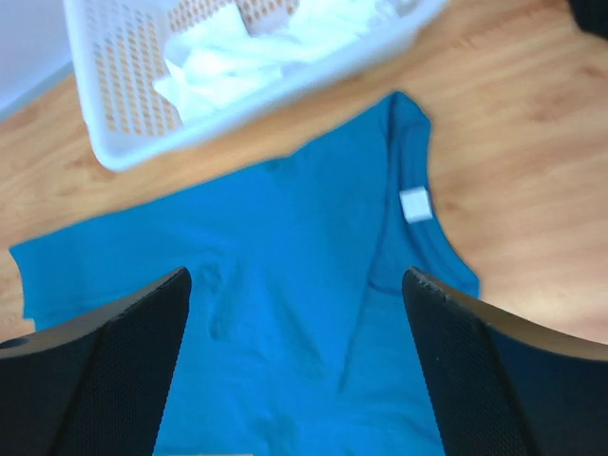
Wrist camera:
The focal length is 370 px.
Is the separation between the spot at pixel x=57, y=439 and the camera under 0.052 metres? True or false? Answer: False
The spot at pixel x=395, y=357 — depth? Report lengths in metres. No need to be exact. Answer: 0.33 metres from the camera.
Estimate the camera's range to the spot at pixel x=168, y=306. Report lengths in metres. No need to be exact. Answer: Somewhere near 0.12 metres.
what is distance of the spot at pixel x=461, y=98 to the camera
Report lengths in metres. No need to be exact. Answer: It's roughly 0.31 metres from the lens.
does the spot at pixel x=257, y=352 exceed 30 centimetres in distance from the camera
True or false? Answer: True
